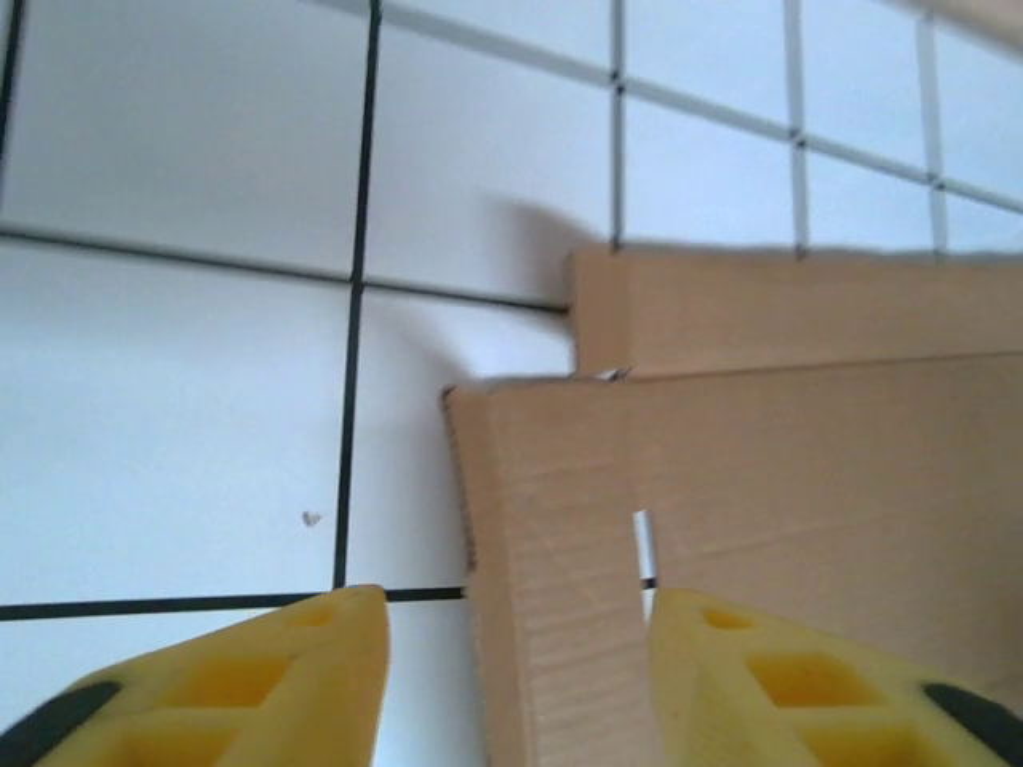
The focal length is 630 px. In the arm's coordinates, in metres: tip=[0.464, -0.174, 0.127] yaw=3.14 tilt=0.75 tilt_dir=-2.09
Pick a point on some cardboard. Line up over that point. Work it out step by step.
Cardboard: pixel (839, 496)
Spot straight below the gripper: (360, 552)
Offset right in the image ≈ 0.211 m
Offset up in the image ≈ 0.017 m
Image right, in the arm's axes = (cos(yaw), sin(yaw)) = (cos(3.14), sin(3.14)) = (-1.000, 0.002)
Image up, in the arm's axes = (-sin(yaw), cos(yaw)) = (-0.002, -1.000)
Move = offset right × image right + offset up × image up = 0.211 × (-1.000, 0.002) + 0.017 × (-0.002, -1.000) = (-0.211, -0.017) m
Target = tip + move = (0.464, -0.174) + (-0.211, -0.017) = (0.253, -0.191) m
Length of the move = √((-0.211)² + (-0.017)²) = 0.212 m
Lined up before moving (within 0.02 m)? 0.212 ≥ 0.02, so no
